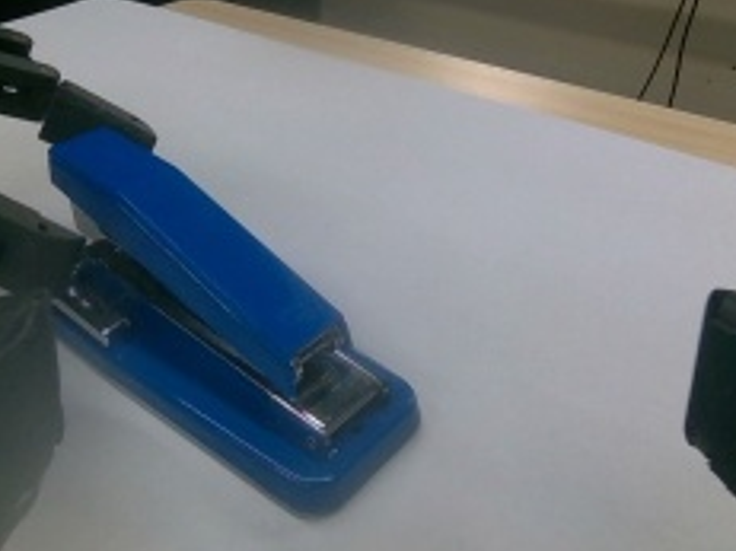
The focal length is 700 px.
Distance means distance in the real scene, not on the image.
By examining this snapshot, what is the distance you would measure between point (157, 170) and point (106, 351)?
5.8cm

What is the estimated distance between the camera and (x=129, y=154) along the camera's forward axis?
21.0 cm

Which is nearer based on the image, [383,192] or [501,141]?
[383,192]

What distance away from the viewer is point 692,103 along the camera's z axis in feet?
4.424

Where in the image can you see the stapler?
(227, 320)

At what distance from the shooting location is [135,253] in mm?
199

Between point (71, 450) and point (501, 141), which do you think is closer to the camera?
point (71, 450)

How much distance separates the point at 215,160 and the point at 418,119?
0.112 m

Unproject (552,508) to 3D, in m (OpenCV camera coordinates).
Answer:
(0.047, 0.060, 0.182)

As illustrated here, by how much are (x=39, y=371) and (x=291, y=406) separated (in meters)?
0.106

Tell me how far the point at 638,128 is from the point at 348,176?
0.195m

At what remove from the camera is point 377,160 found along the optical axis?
331 mm

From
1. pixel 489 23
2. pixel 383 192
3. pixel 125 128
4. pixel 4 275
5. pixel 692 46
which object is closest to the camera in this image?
pixel 4 275

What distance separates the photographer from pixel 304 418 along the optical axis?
17.9cm

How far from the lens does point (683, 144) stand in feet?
1.302

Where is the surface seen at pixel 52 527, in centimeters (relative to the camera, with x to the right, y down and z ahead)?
(-8.0, 6.4, 17.0)

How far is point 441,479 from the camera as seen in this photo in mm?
188

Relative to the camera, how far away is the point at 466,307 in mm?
246
